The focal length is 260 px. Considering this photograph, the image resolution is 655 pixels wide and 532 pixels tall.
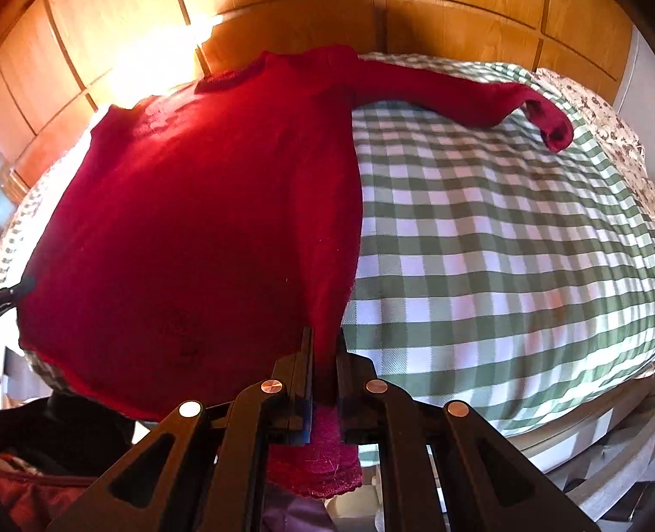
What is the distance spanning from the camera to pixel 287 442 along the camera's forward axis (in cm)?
6.3

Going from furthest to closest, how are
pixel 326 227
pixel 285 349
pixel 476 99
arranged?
pixel 476 99 → pixel 326 227 → pixel 285 349

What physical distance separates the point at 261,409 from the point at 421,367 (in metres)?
0.105

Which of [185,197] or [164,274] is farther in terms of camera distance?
[185,197]

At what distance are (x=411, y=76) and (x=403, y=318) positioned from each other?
325mm

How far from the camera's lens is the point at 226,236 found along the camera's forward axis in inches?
6.58

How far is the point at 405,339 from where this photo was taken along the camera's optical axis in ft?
0.475

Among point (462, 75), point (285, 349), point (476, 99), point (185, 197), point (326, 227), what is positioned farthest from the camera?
point (462, 75)

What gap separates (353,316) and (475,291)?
8.3 centimetres

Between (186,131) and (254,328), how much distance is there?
24.4cm

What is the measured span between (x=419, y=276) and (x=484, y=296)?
0.048 meters

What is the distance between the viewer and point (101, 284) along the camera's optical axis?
5.94 inches

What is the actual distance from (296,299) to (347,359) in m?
0.054

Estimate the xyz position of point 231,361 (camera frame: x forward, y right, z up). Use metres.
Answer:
(0.129, -0.052, -0.051)

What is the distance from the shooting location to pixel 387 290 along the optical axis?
0.161 metres

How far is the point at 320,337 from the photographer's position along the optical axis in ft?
0.359

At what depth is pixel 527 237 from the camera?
0.574 feet

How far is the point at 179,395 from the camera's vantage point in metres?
0.121

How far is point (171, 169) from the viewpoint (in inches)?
8.23

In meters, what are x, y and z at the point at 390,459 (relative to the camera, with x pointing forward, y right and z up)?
(0.049, 0.015, -0.046)

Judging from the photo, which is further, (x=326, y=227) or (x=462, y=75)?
(x=462, y=75)

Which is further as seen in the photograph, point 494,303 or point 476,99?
point 476,99

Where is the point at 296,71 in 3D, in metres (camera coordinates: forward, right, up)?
(0.283, -0.040, 0.264)
